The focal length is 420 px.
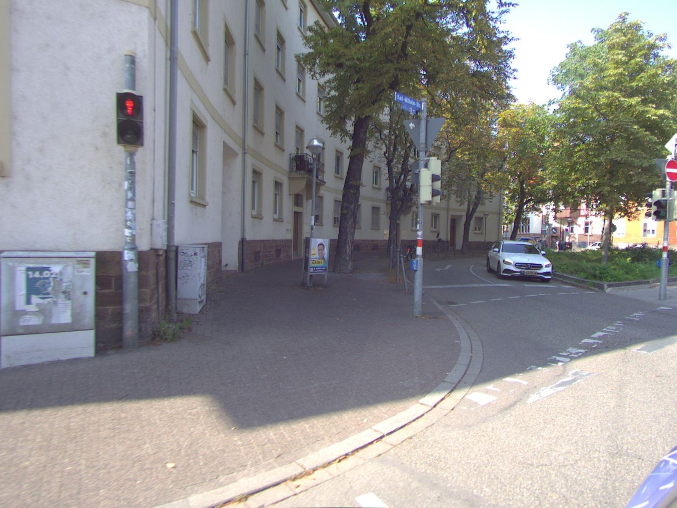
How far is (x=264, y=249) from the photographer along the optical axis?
1618 centimetres

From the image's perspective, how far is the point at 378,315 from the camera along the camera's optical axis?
25.9ft

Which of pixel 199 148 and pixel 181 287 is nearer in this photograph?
pixel 181 287

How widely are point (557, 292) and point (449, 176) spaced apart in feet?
76.9

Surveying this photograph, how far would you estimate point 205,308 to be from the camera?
6958mm

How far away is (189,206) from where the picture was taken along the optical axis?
7812 mm

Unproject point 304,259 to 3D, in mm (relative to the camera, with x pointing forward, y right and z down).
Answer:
(11019, -892, 137)

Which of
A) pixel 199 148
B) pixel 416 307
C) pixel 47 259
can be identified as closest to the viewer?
pixel 47 259

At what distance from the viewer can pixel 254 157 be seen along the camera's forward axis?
14751 millimetres

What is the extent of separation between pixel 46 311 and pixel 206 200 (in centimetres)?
486

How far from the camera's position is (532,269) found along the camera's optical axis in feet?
50.5

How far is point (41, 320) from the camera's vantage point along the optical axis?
4274 mm

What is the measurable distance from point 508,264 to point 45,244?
578 inches

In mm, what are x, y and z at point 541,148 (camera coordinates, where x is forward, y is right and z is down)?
(31439, 15251, -7611)

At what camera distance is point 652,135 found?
54.7 ft

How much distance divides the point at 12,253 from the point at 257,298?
451 cm

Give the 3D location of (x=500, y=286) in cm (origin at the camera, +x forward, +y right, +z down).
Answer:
(1298, 502, 97)

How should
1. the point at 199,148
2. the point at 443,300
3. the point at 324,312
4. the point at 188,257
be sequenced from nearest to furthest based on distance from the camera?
the point at 188,257, the point at 324,312, the point at 199,148, the point at 443,300

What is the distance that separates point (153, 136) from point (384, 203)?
28616mm

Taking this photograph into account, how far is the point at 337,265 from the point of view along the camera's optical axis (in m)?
14.5

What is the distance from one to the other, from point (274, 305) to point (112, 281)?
3.28m

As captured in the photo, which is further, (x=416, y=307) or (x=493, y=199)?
(x=493, y=199)

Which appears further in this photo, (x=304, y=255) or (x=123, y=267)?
(x=304, y=255)
